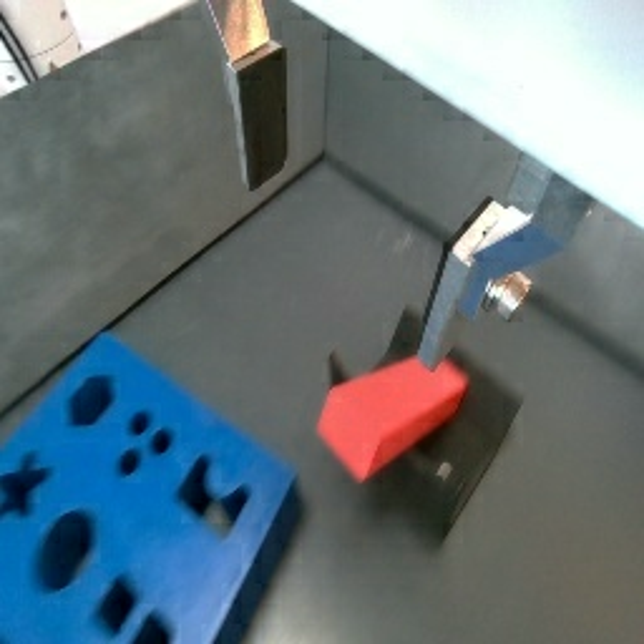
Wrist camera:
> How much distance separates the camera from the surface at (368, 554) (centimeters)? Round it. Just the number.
31
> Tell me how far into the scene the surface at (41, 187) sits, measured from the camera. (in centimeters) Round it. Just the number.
42
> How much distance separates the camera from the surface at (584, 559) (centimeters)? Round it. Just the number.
29
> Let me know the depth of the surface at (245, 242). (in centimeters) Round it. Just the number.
51
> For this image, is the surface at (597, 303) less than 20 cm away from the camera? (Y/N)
N
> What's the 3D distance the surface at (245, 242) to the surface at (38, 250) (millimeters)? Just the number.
226
